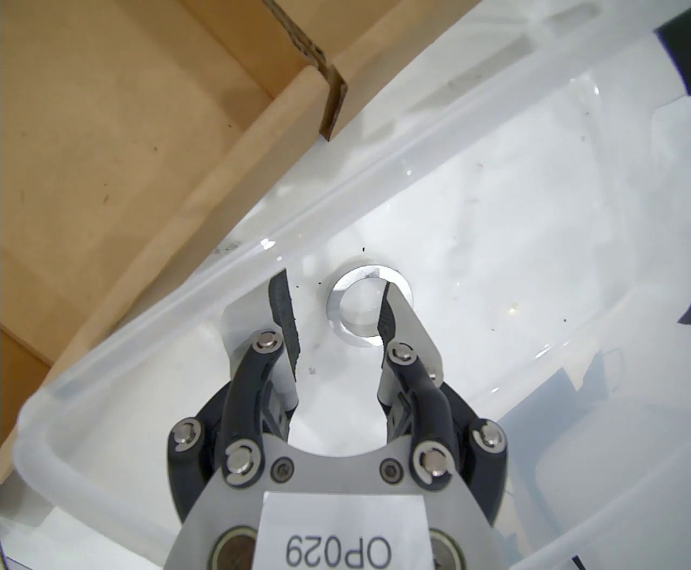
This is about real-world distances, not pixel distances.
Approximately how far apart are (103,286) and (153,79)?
108 millimetres

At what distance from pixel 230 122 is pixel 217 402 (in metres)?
0.123

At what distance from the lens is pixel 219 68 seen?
0.113 metres

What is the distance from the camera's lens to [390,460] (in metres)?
0.060

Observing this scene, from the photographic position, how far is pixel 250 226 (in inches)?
5.32

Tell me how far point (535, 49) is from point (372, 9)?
0.092 meters

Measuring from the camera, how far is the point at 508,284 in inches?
6.48

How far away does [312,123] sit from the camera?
3.27 inches

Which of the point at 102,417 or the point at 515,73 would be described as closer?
the point at 515,73

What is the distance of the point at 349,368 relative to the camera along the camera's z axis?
166mm

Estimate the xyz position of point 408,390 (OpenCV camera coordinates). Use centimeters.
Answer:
(2.2, 3.0, 7.7)

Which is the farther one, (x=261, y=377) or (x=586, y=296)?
(x=586, y=296)

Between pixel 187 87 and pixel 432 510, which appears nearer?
pixel 432 510

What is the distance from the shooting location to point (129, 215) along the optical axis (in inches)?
5.01

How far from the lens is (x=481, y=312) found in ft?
0.551

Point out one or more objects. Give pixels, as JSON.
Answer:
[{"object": "silver metal ring", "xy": [346, 316]}, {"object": "clear plastic bin", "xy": [178, 303]}]

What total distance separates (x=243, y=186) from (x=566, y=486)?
36.4 centimetres

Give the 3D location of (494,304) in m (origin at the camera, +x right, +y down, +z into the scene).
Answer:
(0.104, 0.009, 0.168)
